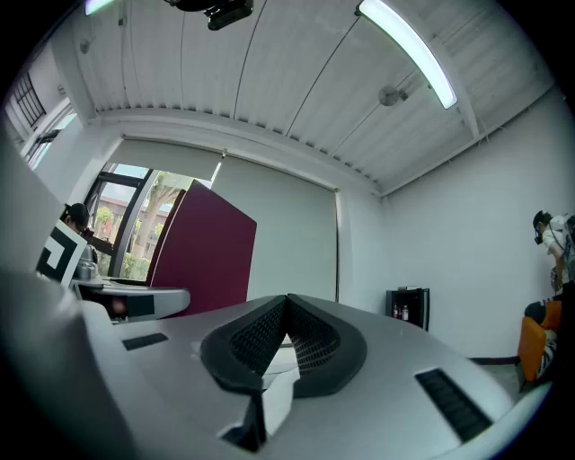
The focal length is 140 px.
distance camera to pixel (264, 218) (centimeters): 155
pixel (368, 234) to pixel (378, 197) dist (centimeters): 99
camera-to-pixel (323, 246) distance (centimeters): 176
